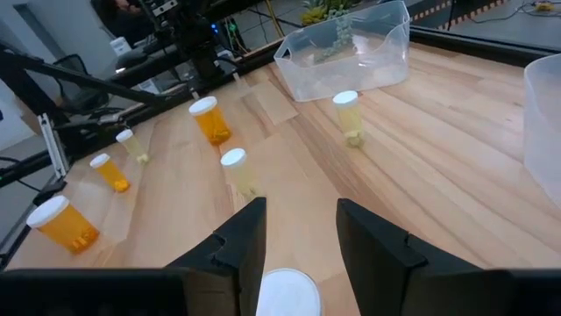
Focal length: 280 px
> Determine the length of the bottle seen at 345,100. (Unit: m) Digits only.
0.066
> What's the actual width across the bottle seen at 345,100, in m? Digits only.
0.024
